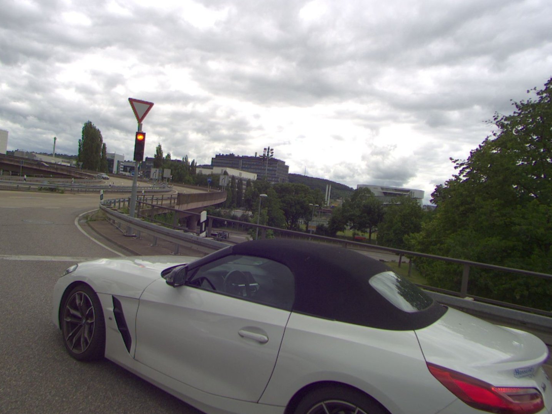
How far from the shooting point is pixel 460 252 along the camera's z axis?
47.7 ft

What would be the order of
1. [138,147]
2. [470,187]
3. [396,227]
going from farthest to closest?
[396,227], [470,187], [138,147]

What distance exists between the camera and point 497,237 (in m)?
15.3

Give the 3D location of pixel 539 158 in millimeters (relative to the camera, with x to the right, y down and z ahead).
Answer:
(9950, -1760, 15498)

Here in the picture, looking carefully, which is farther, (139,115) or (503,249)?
(503,249)

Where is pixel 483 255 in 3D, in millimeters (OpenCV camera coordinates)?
(7784, 1748, 15135)

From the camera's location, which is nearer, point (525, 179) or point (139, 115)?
point (139, 115)

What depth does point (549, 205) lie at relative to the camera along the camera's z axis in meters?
14.6

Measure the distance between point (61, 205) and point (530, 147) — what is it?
2492 centimetres

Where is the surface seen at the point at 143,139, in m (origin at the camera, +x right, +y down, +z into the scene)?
(-4.24, -2.07, 11.83)

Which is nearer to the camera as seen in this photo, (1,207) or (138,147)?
(138,147)

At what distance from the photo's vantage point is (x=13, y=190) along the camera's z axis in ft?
94.7

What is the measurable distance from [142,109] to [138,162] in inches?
69.3

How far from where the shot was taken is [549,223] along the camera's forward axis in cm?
1354

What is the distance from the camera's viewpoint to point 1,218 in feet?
41.7

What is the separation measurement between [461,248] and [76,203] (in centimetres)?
2368

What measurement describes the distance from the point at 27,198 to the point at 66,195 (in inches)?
336

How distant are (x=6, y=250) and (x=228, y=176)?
66152mm

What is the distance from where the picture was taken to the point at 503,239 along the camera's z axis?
15.6m

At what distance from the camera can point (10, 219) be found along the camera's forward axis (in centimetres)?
1288

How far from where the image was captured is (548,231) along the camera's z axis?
43.9ft

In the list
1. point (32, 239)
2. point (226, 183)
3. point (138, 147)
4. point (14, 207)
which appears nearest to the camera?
point (32, 239)

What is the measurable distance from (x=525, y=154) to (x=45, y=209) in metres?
21.7
